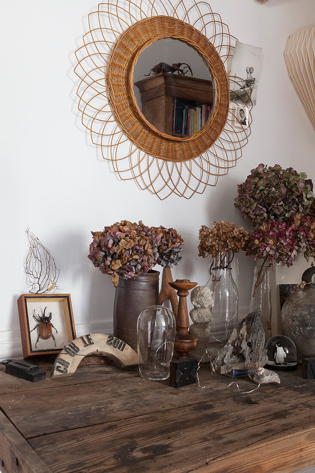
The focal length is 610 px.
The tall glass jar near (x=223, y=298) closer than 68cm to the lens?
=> No.
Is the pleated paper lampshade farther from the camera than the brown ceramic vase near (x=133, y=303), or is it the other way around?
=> pleated paper lampshade
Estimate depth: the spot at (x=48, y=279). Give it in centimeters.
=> 158
